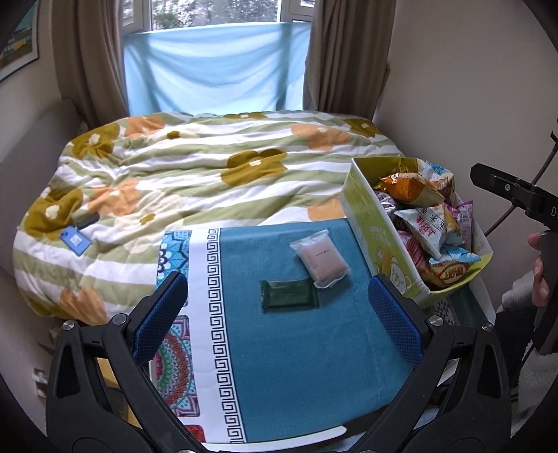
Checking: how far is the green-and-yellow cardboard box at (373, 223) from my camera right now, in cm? 34.3 cm
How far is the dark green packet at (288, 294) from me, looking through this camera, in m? 0.343 m
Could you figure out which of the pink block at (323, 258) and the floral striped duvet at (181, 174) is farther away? The floral striped duvet
